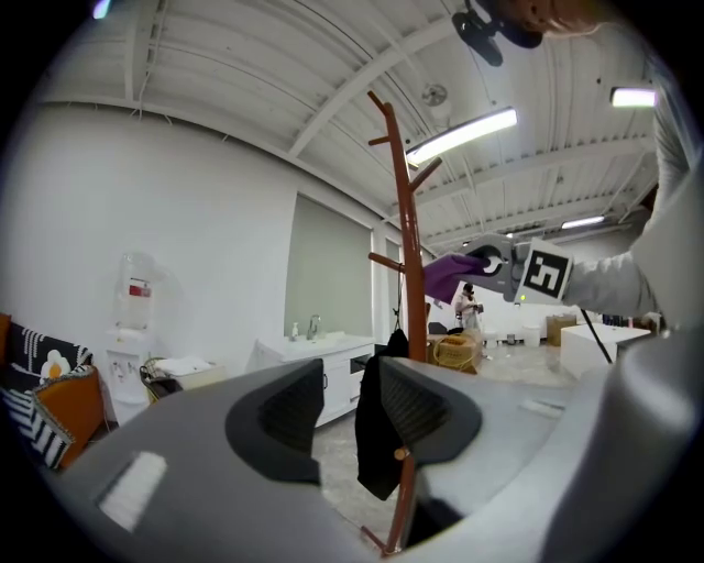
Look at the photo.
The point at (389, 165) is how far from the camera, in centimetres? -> Depth: 181 cm.
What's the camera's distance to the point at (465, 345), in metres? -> 2.17 m, roughly.
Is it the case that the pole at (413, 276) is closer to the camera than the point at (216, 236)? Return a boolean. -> true
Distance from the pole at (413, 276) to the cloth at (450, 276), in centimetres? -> I'd say 8 cm.
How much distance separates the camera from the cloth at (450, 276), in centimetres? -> Around 28 cm.
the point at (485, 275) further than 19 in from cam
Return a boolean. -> false
